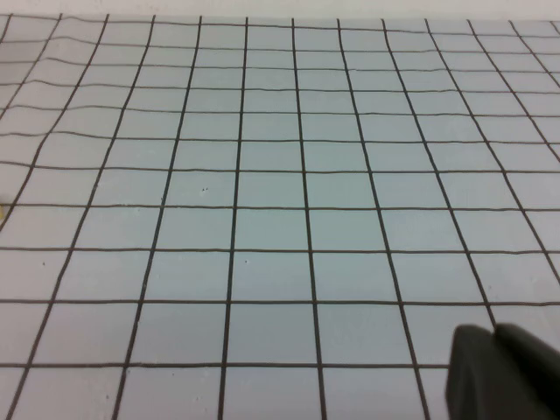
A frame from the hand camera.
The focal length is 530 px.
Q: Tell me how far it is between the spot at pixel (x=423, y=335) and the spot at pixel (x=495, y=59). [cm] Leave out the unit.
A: 38.4
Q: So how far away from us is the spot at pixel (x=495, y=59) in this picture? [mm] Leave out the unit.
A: 572
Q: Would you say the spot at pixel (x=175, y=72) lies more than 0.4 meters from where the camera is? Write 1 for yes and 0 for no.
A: 1
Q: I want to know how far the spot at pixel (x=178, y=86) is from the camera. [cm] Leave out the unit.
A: 49.7
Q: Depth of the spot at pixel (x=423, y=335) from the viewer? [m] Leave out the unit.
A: 0.310
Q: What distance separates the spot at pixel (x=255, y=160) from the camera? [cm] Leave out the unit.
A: 42.3
